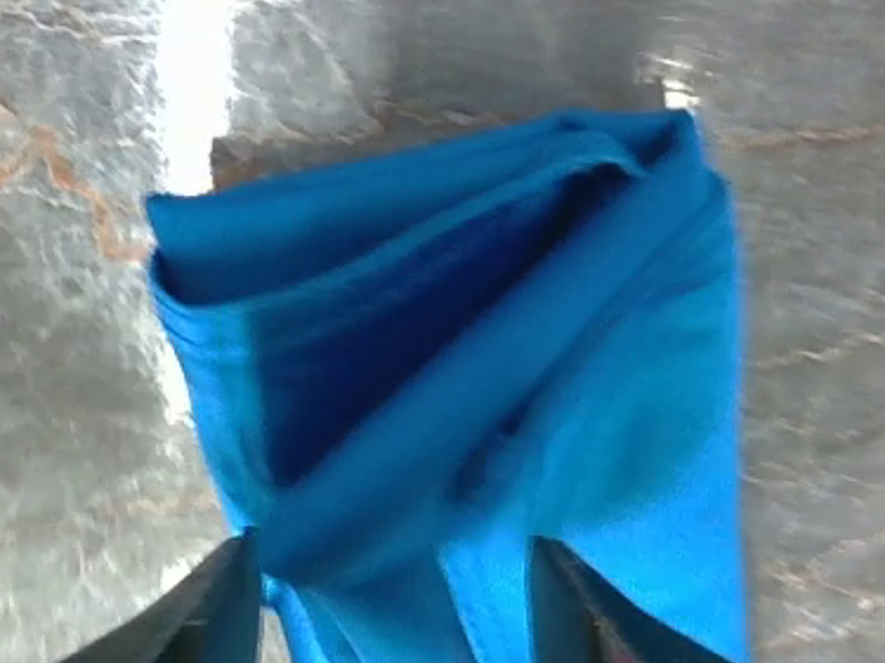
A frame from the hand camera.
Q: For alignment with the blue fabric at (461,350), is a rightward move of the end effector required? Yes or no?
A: Yes
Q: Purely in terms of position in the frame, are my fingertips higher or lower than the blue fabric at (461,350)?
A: Lower
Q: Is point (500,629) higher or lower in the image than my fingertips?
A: Lower
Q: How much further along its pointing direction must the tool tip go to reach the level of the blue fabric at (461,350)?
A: About 1.7 cm
